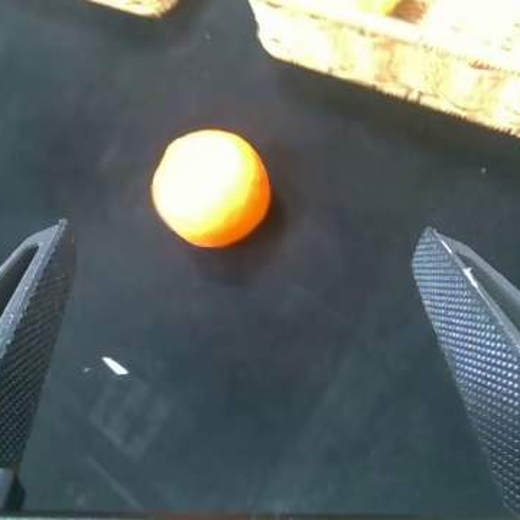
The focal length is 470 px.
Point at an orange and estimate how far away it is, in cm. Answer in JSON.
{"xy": [210, 187], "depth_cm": 28.5}
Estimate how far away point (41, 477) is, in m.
0.345
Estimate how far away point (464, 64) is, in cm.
24.1
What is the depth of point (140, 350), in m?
0.337
